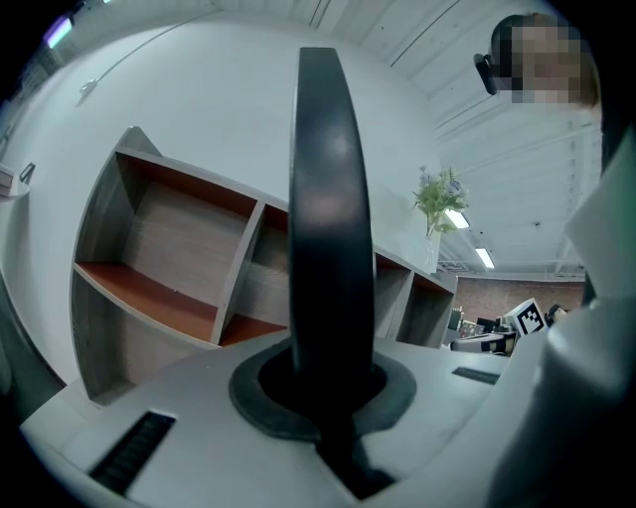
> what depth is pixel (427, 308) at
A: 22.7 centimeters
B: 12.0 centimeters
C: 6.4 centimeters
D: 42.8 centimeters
D
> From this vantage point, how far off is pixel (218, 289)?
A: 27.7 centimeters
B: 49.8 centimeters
A
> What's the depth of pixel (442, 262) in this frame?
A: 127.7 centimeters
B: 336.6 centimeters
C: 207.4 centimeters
B
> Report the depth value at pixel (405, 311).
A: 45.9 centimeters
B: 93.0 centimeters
A
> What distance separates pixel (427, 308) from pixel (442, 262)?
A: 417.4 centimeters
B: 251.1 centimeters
A
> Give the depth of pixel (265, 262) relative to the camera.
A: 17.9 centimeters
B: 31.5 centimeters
B
